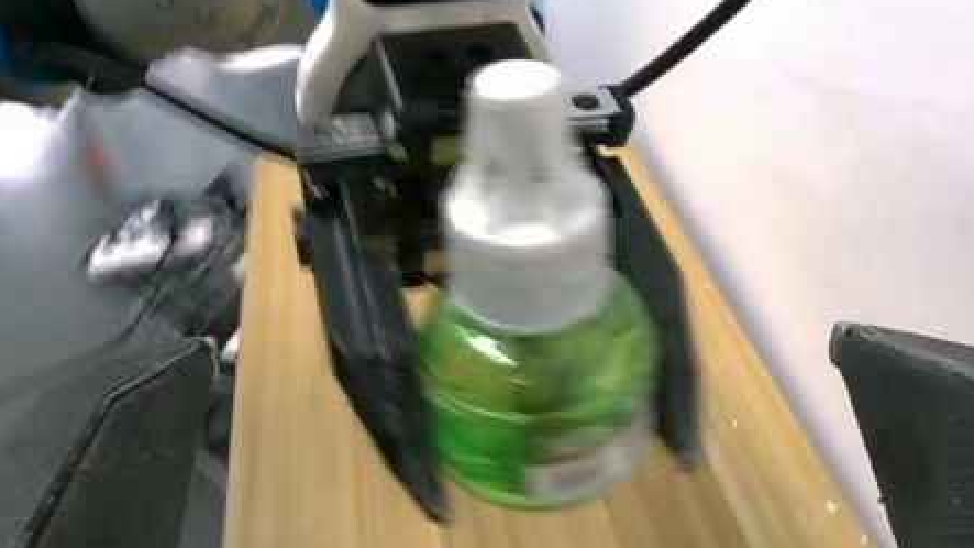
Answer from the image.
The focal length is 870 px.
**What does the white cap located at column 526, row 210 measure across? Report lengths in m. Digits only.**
0.027

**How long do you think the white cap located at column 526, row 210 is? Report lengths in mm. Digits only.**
45

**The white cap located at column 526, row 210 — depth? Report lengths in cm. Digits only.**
13.5

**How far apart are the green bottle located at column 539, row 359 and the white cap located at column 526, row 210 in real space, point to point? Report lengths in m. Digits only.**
0.028

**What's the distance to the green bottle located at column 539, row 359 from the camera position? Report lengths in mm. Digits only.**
148

